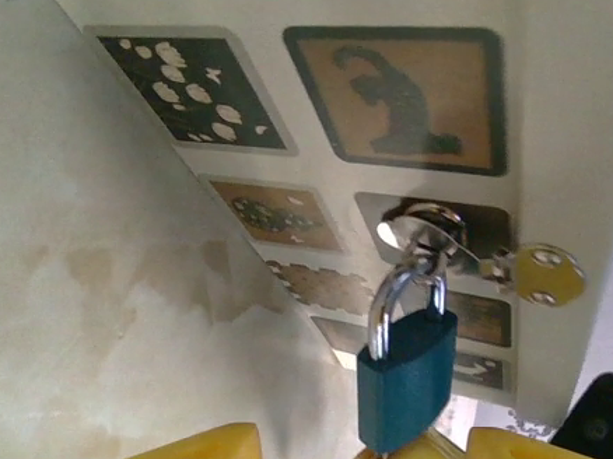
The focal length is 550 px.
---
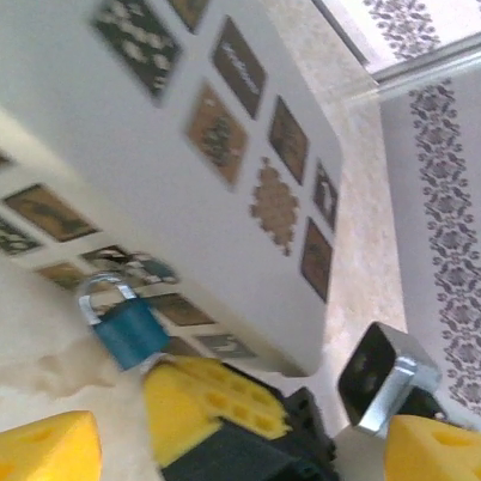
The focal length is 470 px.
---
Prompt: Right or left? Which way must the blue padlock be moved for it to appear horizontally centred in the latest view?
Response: right

